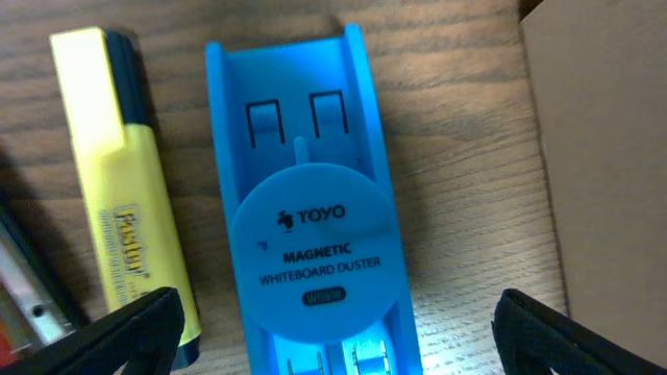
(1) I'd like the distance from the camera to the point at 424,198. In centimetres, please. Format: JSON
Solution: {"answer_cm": 13.1}
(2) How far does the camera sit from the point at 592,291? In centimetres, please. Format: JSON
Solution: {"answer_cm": 11.4}
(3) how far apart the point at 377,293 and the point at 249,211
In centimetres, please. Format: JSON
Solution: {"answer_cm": 4.4}
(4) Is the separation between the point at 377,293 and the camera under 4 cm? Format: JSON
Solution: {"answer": false}
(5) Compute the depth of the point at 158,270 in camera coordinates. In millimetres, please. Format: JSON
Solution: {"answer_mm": 109}
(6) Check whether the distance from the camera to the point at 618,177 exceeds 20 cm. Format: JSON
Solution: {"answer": false}
